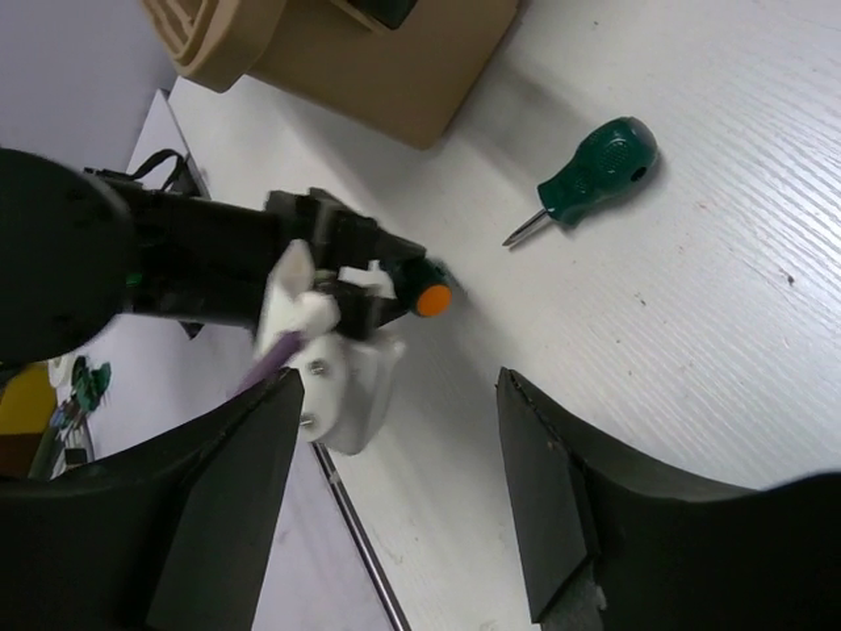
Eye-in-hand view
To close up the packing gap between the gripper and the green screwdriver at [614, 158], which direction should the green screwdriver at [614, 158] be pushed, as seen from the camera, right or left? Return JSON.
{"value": "left"}
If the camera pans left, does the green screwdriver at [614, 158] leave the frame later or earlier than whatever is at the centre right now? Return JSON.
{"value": "earlier"}
